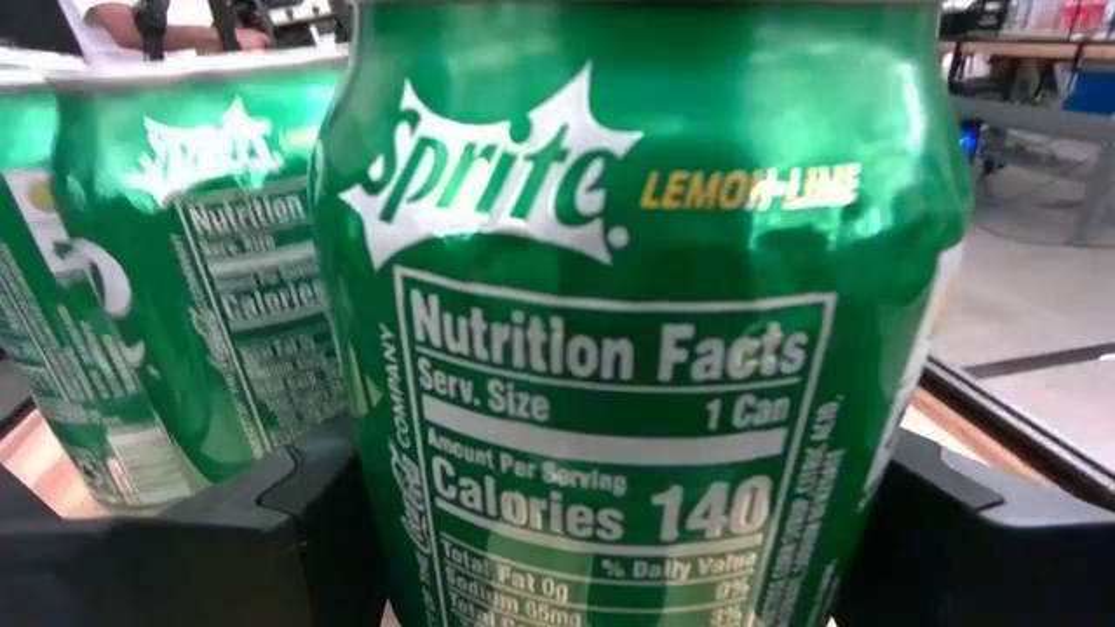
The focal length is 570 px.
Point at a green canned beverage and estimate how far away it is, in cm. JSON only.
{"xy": [640, 185], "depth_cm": 4.3}
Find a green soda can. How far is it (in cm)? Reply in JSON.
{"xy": [187, 133], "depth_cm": 11.7}
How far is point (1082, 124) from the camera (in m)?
2.461
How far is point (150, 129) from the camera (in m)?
0.116
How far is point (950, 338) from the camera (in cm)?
190.9
